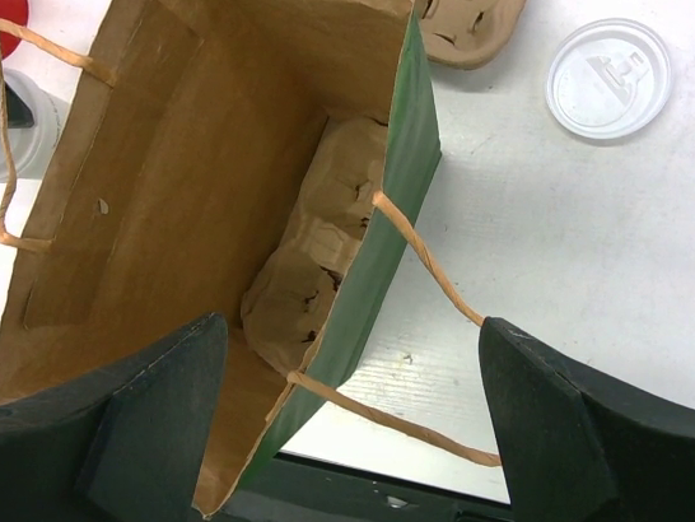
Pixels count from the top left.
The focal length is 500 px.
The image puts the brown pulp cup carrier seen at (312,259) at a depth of 0.420 metres.
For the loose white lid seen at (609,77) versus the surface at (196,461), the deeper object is the loose white lid seen at (609,77).
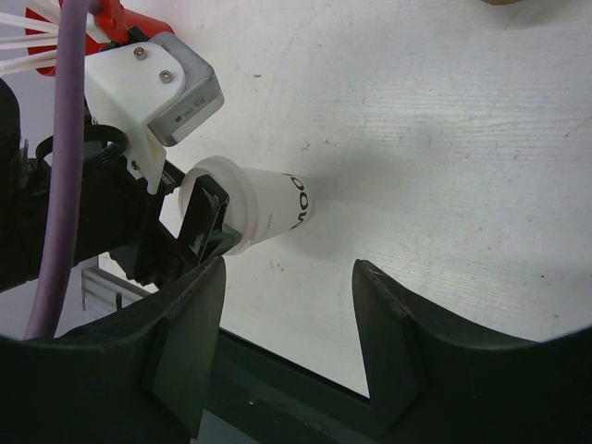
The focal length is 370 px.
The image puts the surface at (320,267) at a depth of 0.418 metres.
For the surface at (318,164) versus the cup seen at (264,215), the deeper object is the surface at (318,164).
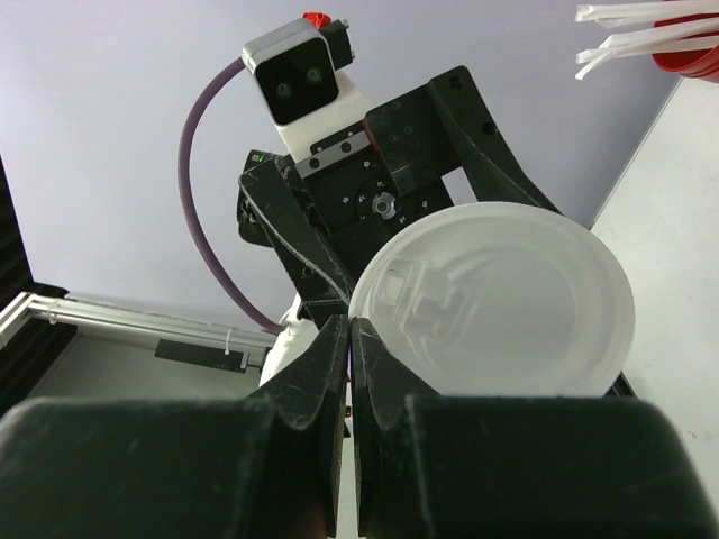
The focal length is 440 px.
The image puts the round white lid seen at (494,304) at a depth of 0.152 metres.
